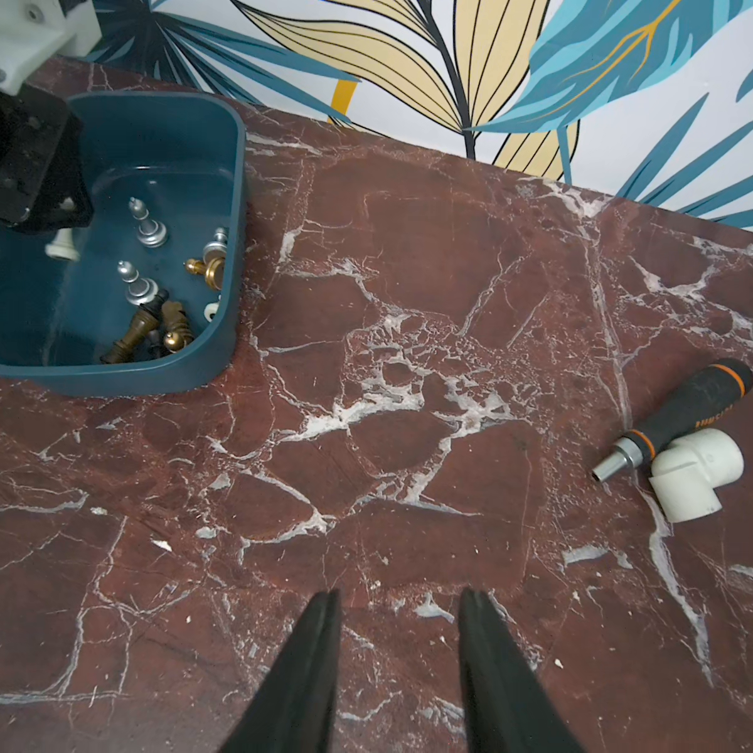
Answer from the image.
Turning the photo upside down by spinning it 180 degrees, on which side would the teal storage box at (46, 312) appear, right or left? right
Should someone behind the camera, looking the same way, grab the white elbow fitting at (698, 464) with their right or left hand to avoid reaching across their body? right
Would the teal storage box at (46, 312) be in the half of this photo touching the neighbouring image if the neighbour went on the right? no
